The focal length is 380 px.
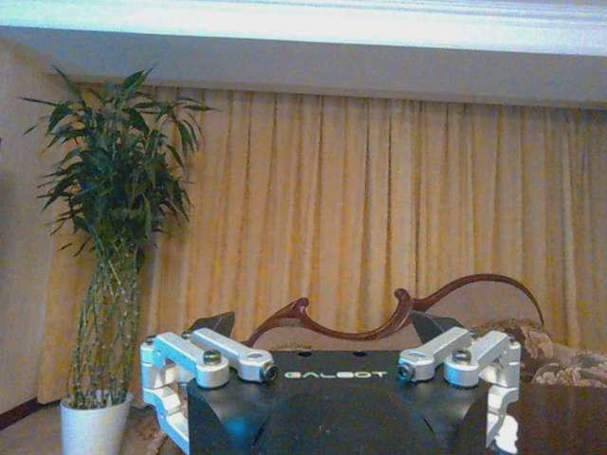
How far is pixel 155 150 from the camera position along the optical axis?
83.10 inches

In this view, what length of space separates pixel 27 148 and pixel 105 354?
1.428 metres

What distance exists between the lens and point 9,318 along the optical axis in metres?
2.297

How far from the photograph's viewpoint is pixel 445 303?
210.7cm

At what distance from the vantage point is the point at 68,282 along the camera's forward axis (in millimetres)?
2621

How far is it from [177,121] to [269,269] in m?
1.147

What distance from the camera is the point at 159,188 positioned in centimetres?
202.3

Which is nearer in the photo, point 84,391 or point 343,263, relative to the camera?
point 84,391

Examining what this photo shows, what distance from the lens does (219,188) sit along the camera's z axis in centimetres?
270.8

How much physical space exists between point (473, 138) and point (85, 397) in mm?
2983

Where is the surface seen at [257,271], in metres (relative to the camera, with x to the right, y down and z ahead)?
(-0.341, 0.278, 2.664)

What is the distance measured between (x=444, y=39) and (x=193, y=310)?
229.4 centimetres

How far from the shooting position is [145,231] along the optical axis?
188.9cm

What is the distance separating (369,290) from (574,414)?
187.8 centimetres

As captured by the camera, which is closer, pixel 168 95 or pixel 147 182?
pixel 147 182

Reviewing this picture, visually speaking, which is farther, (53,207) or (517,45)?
(53,207)

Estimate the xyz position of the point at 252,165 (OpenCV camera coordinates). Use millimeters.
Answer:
(-384, -491, 2728)

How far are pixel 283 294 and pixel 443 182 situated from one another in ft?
4.688

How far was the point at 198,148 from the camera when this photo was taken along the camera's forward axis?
2.673m

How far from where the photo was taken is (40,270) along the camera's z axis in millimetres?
2522

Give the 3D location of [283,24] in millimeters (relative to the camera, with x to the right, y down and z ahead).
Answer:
(-119, -1114, 1980)
